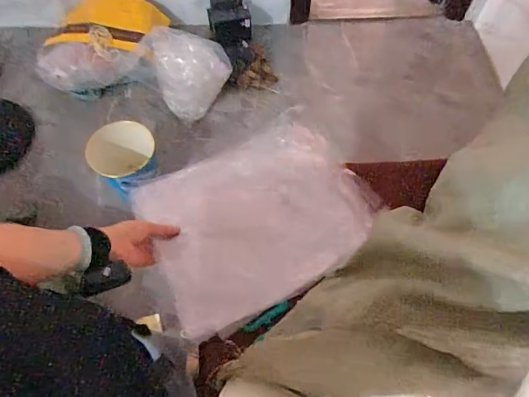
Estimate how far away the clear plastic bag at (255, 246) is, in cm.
73.5
